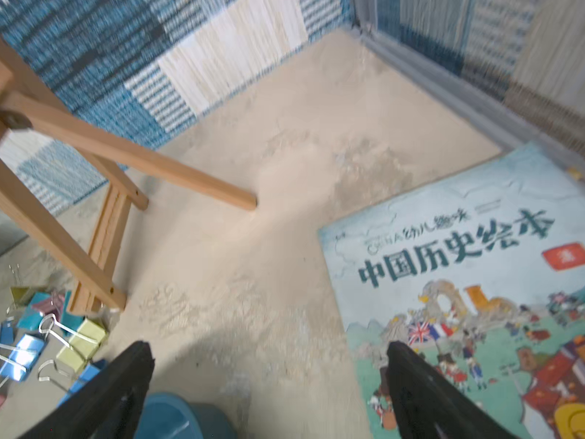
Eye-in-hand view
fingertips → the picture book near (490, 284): 187 millimetres
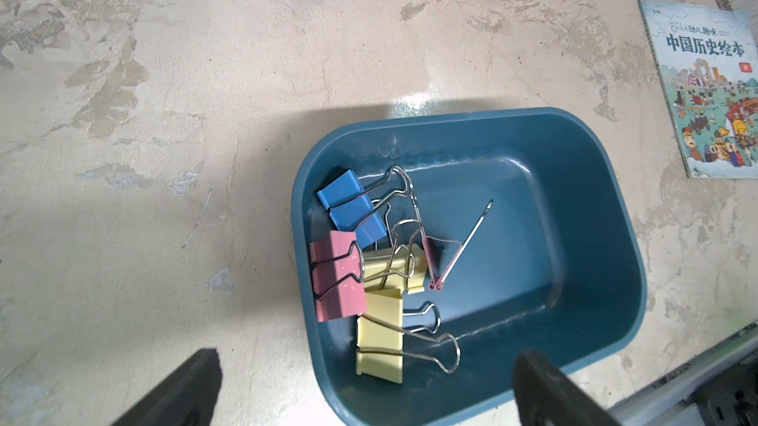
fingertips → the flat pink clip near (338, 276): 97 millimetres
